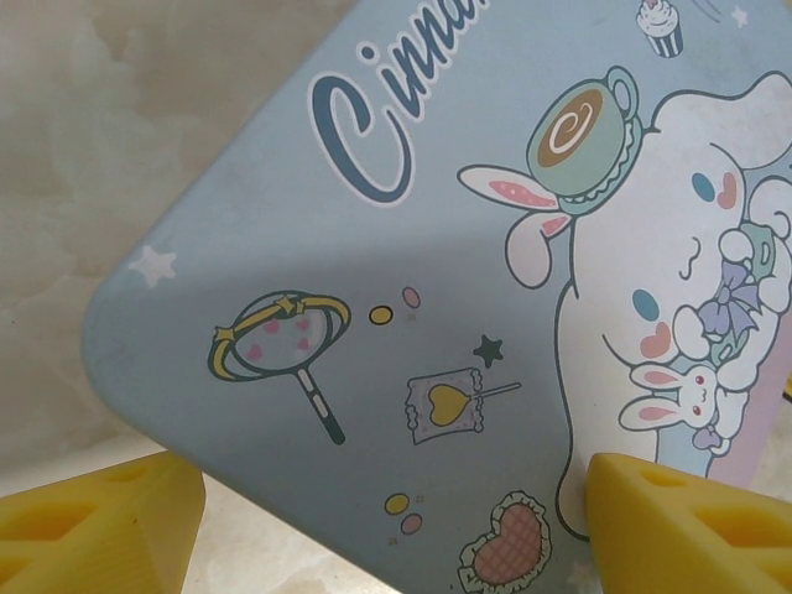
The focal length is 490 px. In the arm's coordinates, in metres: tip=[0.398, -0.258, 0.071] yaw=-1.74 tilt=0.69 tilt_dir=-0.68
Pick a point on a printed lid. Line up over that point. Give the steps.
Printed lid: at (410, 246)
Where the gripper would land: (392, 478)
Offset right in the image ≈ -0.004 m
Offset up in the image ≈ 0.041 m
Image right, in the arm's axes = (cos(yaw), sin(yaw)) = (cos(-1.74), sin(-1.74)) = (-0.168, -0.986)
Image up, in the arm's axes = (-sin(yaw), cos(yaw)) = (0.986, -0.168)
Move = offset right * image right + offset up * image up = -0.004 * (-0.168, -0.986) + 0.041 * (0.986, -0.168) = (0.041, -0.003) m
Target = tip + move = (0.398, -0.258) + (0.041, -0.003) = (0.439, -0.261) m
Length of the move = sqrt(0.041^2 + (-0.003)^2) = 0.041 m
Lined up already (within 0.02 m)? 0.041 >= 0.02, so no
